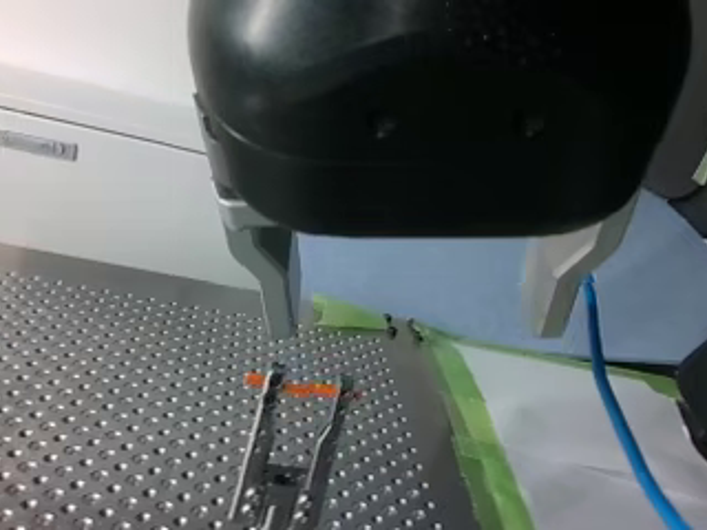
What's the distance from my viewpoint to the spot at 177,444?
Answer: roughly 18 inches
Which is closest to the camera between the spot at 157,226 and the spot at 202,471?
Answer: the spot at 202,471
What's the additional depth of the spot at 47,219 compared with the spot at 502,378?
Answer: roughly 17 inches
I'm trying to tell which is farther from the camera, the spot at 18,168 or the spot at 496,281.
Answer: the spot at 18,168
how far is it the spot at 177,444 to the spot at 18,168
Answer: roughly 31 inches
